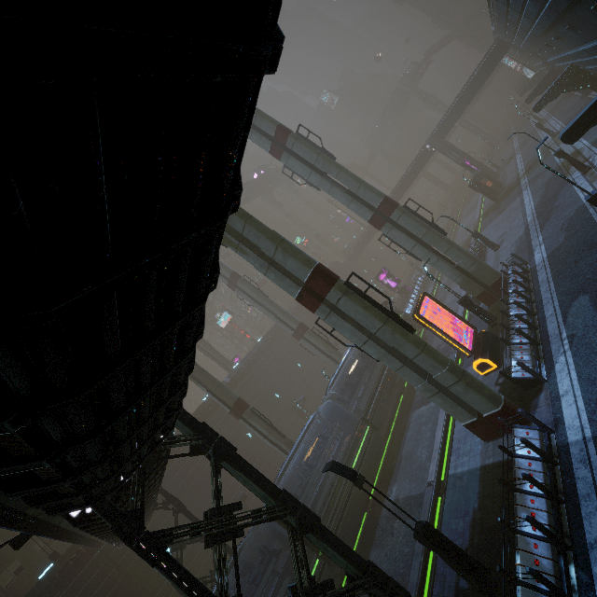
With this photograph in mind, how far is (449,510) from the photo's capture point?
12.1 metres

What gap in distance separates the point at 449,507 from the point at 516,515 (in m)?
4.02

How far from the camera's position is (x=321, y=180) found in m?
21.5

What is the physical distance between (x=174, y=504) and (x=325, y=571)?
942cm

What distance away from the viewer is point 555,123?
121 feet

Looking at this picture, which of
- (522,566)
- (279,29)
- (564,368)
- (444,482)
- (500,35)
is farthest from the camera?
(500,35)

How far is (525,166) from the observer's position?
3609cm

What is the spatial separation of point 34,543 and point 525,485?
45.6m

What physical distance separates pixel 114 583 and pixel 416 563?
25962mm

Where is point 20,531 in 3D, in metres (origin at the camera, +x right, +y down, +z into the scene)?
(-8.27, 6.94, 8.90)

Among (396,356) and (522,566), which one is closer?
(522,566)

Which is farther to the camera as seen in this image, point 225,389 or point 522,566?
point 225,389

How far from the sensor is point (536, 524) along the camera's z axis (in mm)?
7805

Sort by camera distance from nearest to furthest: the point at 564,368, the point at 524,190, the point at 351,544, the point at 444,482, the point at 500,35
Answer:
the point at 564,368, the point at 444,482, the point at 351,544, the point at 524,190, the point at 500,35

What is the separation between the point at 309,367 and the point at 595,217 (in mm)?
34324

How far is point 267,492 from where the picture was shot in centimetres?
837

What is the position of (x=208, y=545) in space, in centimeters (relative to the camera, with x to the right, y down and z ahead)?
(-238, 653, 790)

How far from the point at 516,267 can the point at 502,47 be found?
35750 mm

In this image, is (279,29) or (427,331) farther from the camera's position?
(427,331)

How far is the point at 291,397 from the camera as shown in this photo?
39.8m

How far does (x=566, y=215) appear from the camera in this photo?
1950 centimetres

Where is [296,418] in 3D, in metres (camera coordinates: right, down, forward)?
(-0.30, 15.37, 38.28)

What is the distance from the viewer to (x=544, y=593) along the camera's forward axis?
7203 mm
